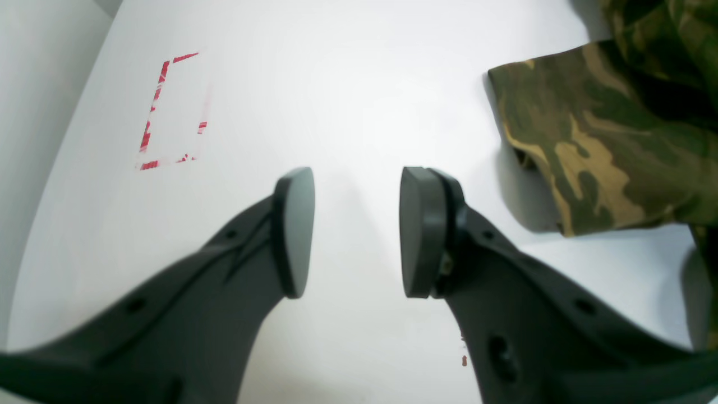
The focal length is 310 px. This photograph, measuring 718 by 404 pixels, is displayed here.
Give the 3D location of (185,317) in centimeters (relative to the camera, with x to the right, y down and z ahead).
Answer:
(-3.6, 2.2, 6.1)

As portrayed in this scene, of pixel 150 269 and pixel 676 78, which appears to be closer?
pixel 676 78

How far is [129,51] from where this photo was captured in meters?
0.411

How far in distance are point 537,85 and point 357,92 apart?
137 mm

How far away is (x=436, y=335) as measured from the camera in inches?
6.83

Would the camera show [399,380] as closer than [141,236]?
Yes

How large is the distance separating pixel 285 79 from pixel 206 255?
0.268 meters

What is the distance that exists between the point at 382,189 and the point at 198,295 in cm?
16.5

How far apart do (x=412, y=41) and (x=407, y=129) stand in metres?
0.091

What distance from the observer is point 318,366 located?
0.188 meters

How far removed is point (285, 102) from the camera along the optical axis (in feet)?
0.950

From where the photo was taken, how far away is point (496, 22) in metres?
0.241

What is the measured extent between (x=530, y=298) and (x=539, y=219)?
0.446ft

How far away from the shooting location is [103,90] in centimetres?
39.4

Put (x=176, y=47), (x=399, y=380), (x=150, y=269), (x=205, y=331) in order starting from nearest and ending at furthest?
(x=205, y=331) < (x=399, y=380) < (x=150, y=269) < (x=176, y=47)

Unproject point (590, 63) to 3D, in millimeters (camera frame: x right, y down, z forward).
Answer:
(149, -93, 199)

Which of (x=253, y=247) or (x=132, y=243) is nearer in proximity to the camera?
(x=253, y=247)

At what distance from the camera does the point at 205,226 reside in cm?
26.2

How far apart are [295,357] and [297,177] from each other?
141 millimetres

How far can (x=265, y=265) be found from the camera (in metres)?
0.091

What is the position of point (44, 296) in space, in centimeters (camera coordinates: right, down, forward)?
(-31.6, 9.0, 29.3)

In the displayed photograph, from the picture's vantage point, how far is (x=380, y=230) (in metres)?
0.209

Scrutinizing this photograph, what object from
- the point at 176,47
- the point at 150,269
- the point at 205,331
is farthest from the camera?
the point at 176,47
